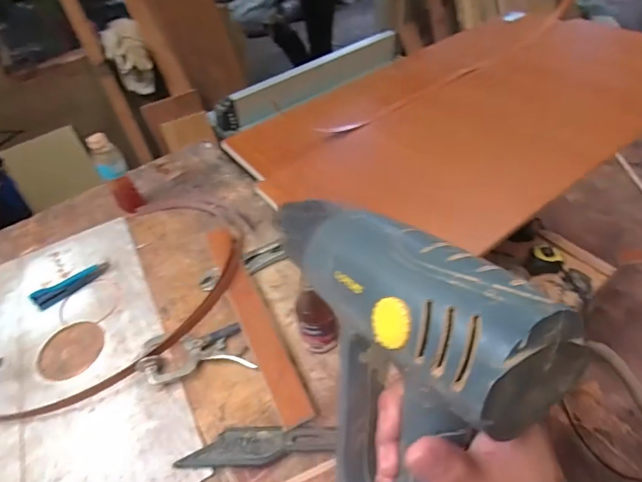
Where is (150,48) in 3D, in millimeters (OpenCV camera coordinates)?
(-711, -804, 1739)

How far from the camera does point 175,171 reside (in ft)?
3.421

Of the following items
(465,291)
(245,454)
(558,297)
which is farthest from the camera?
(558,297)

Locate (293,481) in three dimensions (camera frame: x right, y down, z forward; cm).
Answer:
(-3.6, 31.7, 55.1)

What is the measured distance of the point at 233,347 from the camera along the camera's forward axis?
0.688m

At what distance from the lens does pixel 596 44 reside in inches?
45.82

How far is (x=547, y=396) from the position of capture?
0.650ft

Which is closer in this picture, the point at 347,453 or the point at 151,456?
the point at 347,453

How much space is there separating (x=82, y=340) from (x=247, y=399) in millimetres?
330

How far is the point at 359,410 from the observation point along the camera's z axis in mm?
286

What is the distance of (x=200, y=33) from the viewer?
178.1 centimetres

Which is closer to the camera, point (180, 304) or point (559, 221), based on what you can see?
point (180, 304)

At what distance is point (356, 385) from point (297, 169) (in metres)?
0.679

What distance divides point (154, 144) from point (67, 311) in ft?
4.165

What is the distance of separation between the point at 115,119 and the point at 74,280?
1.222m

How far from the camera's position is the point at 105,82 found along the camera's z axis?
1.707 meters

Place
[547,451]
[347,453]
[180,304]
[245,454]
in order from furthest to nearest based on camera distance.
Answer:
[180,304] > [245,454] > [347,453] > [547,451]

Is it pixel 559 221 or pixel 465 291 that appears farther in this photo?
pixel 559 221

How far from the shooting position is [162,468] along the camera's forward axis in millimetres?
576

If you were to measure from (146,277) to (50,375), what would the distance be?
0.225 m

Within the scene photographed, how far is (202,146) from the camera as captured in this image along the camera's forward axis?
1.129 m

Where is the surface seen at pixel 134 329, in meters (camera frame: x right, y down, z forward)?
(-0.330, 0.156, 0.739)

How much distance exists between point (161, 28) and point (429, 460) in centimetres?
195.4
